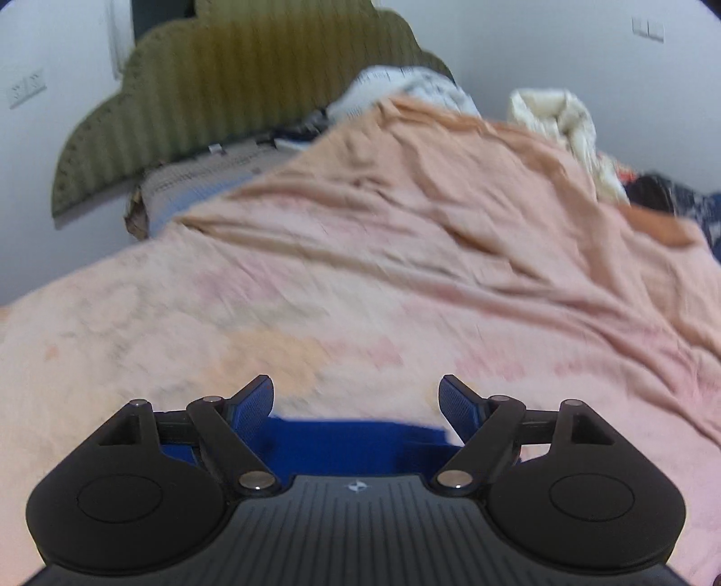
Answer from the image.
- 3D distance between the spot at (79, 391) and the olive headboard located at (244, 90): 48.4 inches
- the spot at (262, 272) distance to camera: 14.4 inches
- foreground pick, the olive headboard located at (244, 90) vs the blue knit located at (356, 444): The blue knit
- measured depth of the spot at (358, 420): 8.5 inches
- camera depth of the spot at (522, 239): 13.5 inches
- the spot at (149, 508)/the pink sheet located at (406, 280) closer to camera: The spot at (149, 508)
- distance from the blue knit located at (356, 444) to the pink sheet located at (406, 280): 6.7 inches
